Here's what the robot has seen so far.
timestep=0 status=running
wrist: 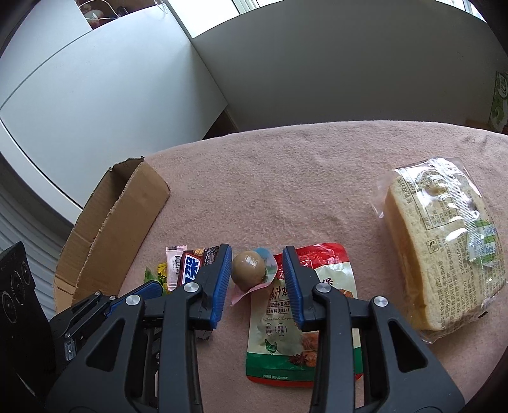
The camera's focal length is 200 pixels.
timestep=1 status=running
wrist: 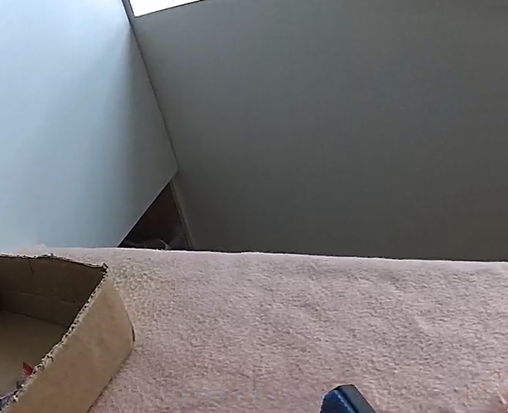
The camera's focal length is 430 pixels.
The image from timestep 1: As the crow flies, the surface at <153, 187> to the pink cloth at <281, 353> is fifty-five centimetres.
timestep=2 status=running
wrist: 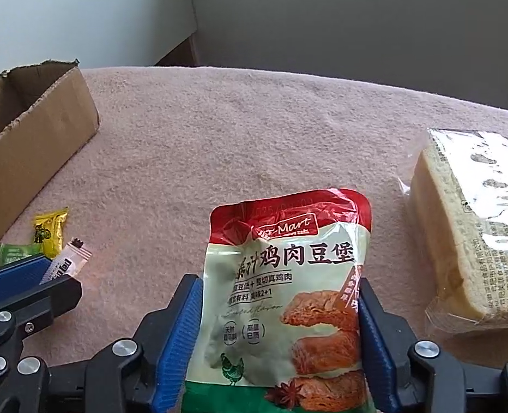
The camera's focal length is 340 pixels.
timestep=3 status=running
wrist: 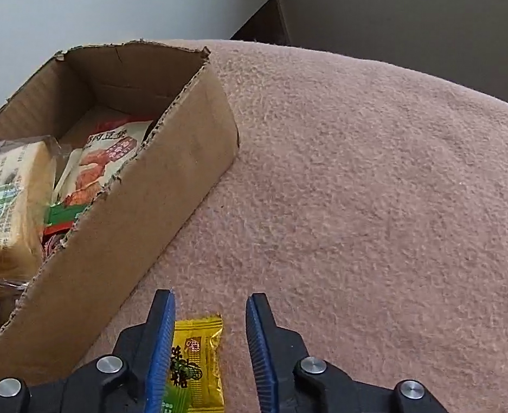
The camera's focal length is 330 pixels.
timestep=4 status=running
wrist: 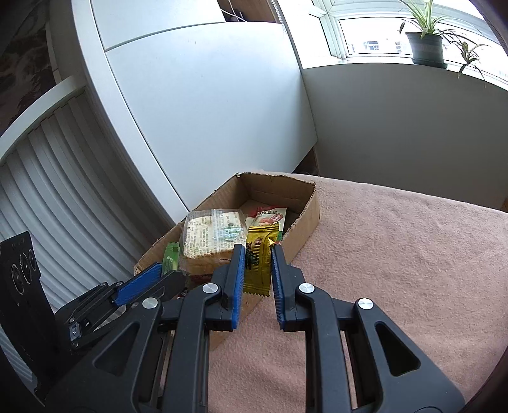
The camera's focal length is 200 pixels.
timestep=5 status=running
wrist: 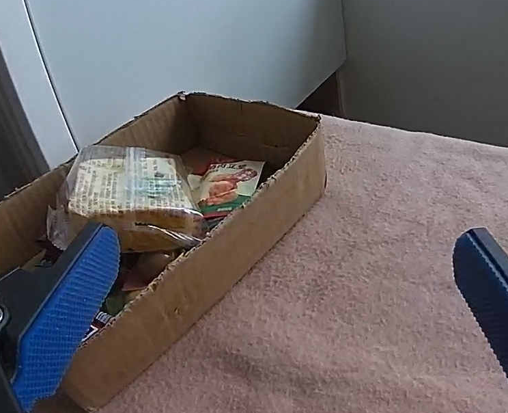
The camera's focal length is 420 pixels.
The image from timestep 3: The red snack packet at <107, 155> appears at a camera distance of seventeen centimetres.
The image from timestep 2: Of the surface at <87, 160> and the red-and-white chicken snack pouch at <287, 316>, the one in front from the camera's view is the red-and-white chicken snack pouch at <287, 316>.
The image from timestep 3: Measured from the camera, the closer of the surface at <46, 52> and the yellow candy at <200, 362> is the yellow candy at <200, 362>.
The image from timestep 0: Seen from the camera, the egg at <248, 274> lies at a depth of twelve centimetres.
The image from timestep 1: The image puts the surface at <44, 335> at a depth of twenty-nine centimetres.
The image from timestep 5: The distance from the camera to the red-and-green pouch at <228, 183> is thirty-two centimetres.
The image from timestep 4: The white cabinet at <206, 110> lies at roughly thirty-seven centimetres from the camera.
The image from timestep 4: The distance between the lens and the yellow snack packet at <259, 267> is twelve centimetres.
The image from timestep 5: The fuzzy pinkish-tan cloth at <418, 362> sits twenty-one centimetres from the camera.
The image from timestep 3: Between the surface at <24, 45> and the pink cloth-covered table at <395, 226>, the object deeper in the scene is the surface at <24, 45>.
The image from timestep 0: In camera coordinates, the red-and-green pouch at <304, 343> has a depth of nine centimetres.
